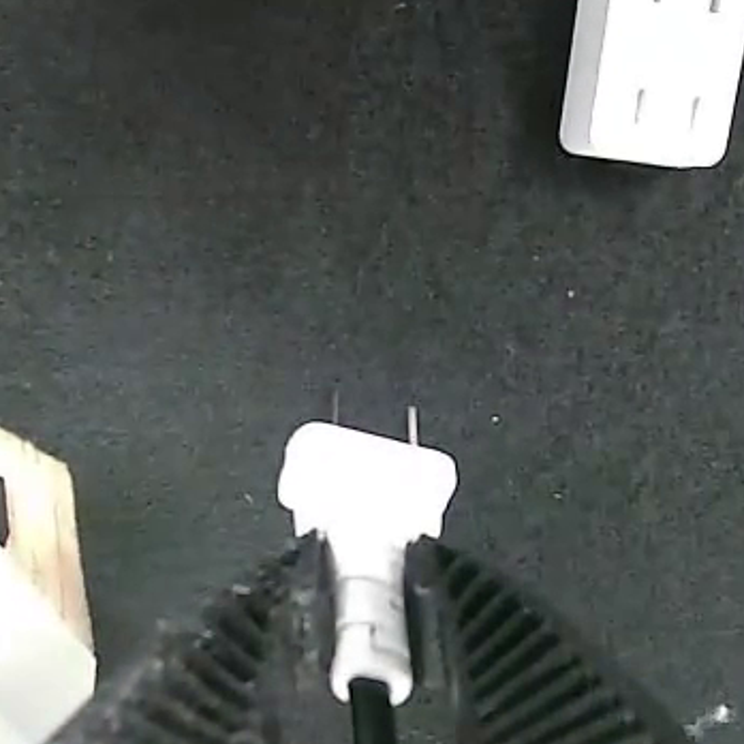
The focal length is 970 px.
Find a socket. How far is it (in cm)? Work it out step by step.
Location: (659, 43)
Edge pixels: (574, 34), (743, 58)
Span in the image = sqrt((743 - 574)^2 + (58 - 34)^2) = 171 px
Physical span ≈ 3.3 cm
Distance = focal length * physical span / span in the image = 970 * 3.3 / 171 = 18.7 cm
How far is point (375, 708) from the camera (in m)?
0.119
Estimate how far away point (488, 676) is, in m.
0.104
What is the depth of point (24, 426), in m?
0.196
